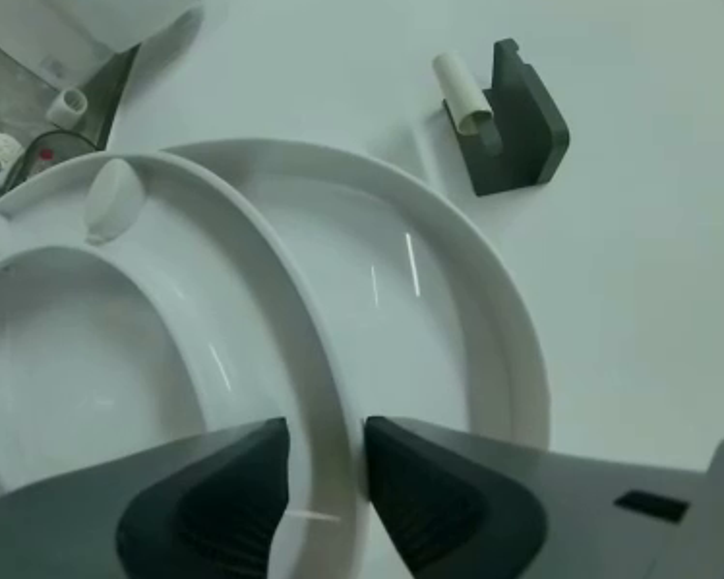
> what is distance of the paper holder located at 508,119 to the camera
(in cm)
The paper holder located at 508,119 has a depth from the camera of 34.1 cm.
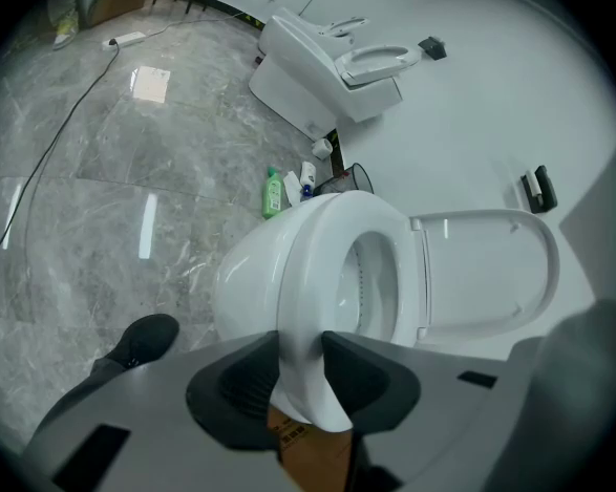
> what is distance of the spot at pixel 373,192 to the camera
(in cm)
The spot at pixel 373,192 has a depth from the camera of 85.2 cm.
